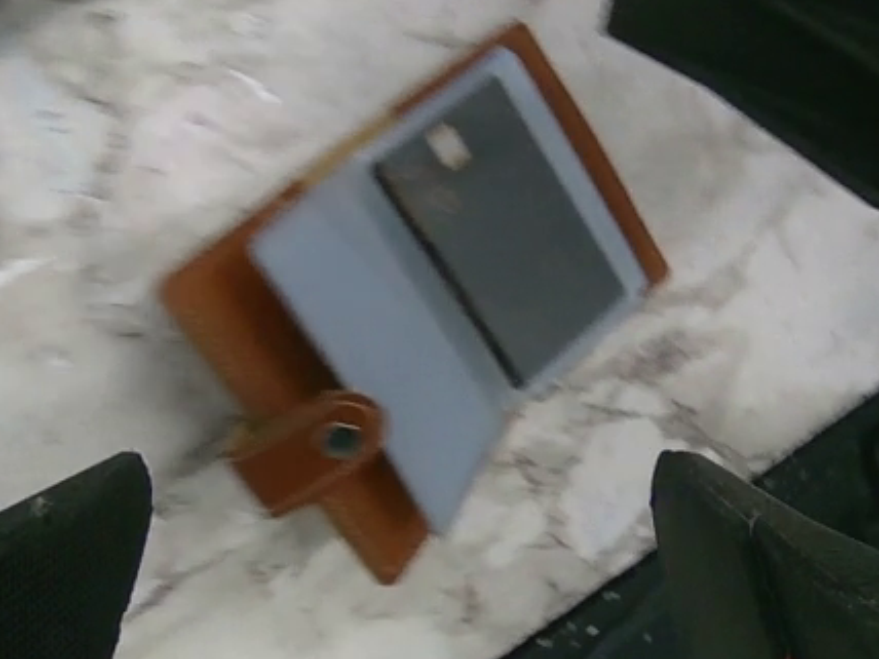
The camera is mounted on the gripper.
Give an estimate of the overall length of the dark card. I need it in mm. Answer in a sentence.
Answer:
At its longest, the dark card measures roughly 82 mm.
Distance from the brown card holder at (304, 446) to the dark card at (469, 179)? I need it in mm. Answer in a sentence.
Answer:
The distance of the dark card at (469, 179) from the brown card holder at (304, 446) is about 105 mm.
